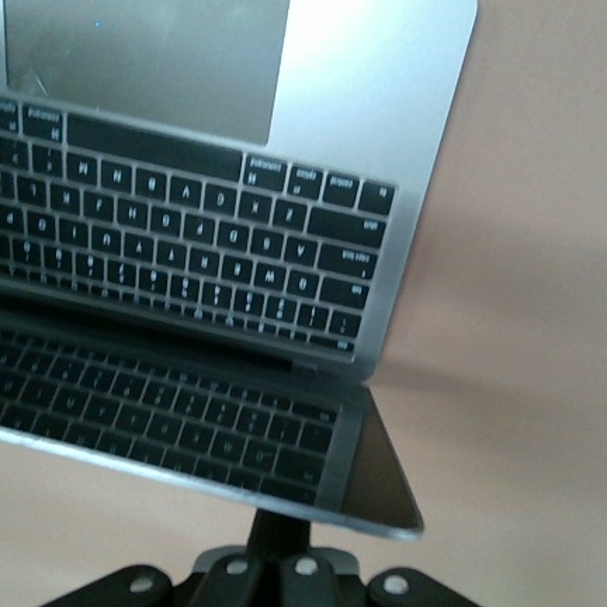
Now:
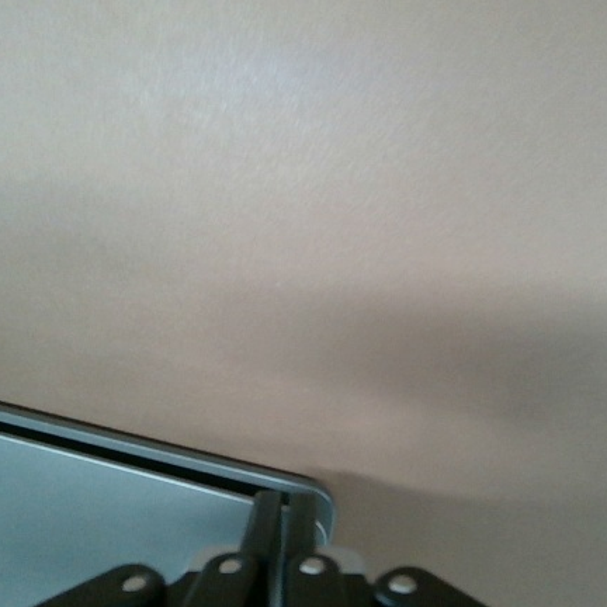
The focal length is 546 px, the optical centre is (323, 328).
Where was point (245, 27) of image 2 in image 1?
out of view
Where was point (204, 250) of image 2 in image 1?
out of view
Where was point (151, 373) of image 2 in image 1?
out of view
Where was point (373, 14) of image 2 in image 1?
out of view
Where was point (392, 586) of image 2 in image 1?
on the gripper
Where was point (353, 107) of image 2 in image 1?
out of view
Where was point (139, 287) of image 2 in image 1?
out of view
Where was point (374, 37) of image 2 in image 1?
out of view
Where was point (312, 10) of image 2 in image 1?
out of view
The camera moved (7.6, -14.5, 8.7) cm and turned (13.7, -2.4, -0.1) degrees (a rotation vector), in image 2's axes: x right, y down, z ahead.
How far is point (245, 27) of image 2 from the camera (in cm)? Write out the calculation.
Same point in image 1: out of view, so can't triangulate
Depth by eye: about 16.3 cm
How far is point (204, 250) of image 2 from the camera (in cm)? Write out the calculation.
Same point in image 1: out of view, so can't triangulate
Depth by eye: about 17.7 cm
